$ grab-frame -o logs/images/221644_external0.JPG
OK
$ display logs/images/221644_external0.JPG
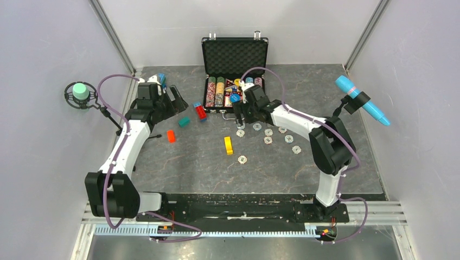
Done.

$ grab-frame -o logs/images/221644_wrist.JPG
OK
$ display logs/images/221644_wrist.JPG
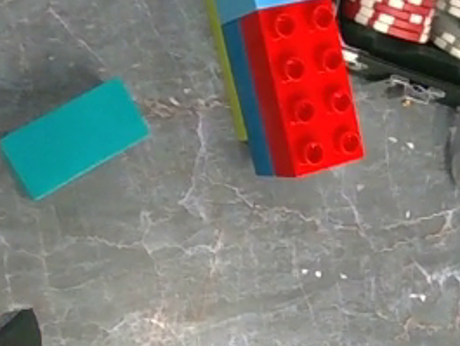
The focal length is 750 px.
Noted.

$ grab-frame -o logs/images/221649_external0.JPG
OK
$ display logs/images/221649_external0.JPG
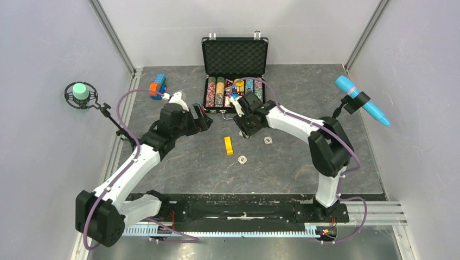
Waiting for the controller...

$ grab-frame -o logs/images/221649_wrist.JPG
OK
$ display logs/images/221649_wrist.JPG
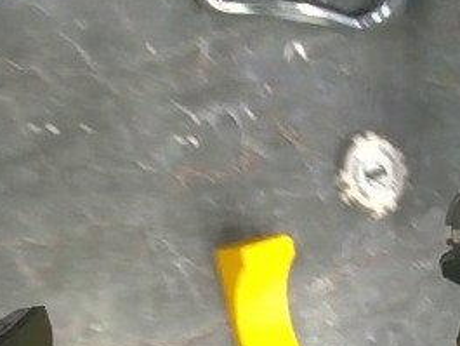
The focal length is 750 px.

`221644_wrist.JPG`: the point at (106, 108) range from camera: 28.3 cm
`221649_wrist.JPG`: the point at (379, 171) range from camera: 36.8 cm
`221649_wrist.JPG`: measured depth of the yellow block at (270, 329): 32.8 cm
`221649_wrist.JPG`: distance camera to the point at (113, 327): 30.7 cm
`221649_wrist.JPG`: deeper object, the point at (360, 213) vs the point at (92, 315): the point at (360, 213)
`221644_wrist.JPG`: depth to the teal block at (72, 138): 27.9 cm
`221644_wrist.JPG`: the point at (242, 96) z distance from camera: 31.6 cm
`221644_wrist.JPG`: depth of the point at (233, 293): 32.9 cm
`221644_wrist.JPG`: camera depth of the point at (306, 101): 28.4 cm
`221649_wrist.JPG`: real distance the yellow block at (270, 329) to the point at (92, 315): 7.8 cm
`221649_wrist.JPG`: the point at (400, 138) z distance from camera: 38.4 cm
